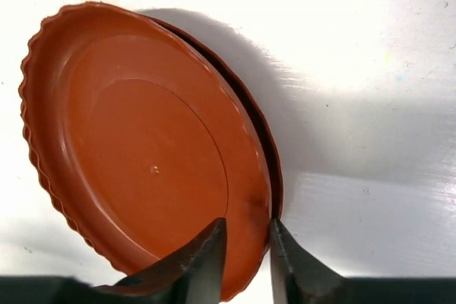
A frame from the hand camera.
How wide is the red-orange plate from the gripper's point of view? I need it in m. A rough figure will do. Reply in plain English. That'd be about 0.16 meters.
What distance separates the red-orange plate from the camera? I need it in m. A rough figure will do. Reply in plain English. The red-orange plate sits about 0.19 meters away.
